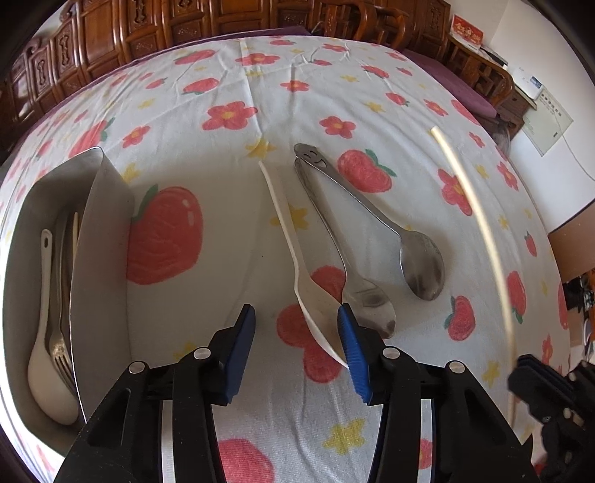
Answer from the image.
Query: camera-to-large metal spoon at (422, 266) minus camera-to-metal tray at (100, 260)?
Options: 44 mm | 89 mm | 62 mm | 31 mm
Result: 44 mm
Query: distance from camera to the spot at (255, 400)?
Options: 249 mm | 375 mm | 165 mm | 109 mm
Result: 109 mm
Query: Which one's further back, the small metal spoon at (366, 305) or the spot at (230, 111)?
Options: the spot at (230, 111) | the small metal spoon at (366, 305)
Result: the spot at (230, 111)
Query: Camera-to-white plastic spoon at (316, 308) range?
Options: 35 mm | 125 mm | 66 mm | 236 mm
Result: 125 mm
Query: farther from camera: the spot at (315, 227) or the spot at (364, 353)?
Options: the spot at (364, 353) | the spot at (315, 227)
Result: the spot at (315, 227)
Query: Is the spot at (335, 299) more distant from the camera than 70 mm?
Options: No | Yes
Result: Yes
Query: how far away is the spot at (462, 306) from the camera in this shot
Options: 309 mm | 140 mm | 208 mm
Result: 140 mm
